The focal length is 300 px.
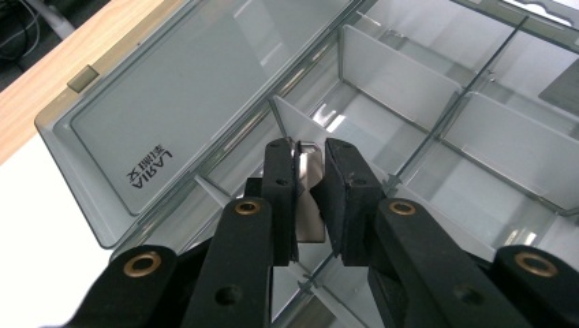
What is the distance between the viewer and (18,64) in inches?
42.69

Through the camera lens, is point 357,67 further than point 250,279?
Yes

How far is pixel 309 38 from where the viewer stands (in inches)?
7.21

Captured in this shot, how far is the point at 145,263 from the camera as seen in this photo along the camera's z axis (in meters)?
0.060

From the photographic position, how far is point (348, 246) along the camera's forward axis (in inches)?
3.18

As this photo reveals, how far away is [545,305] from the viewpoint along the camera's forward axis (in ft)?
0.162

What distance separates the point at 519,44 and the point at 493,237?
0.112 meters

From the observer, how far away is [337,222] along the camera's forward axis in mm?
83

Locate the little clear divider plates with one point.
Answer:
(403, 77)

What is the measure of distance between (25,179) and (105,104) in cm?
7.0

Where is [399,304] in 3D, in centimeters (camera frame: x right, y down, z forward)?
(2.4, 3.1, 6.6)

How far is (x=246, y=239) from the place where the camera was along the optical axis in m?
0.062

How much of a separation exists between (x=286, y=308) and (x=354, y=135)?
0.092 m

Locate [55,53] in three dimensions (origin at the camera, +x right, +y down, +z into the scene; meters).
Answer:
(-0.205, -0.097, 0.257)

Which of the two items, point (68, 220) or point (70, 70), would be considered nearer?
point (68, 220)

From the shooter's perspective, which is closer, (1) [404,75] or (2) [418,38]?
(1) [404,75]

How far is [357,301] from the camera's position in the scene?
132 millimetres

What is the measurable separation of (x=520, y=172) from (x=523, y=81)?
0.060m
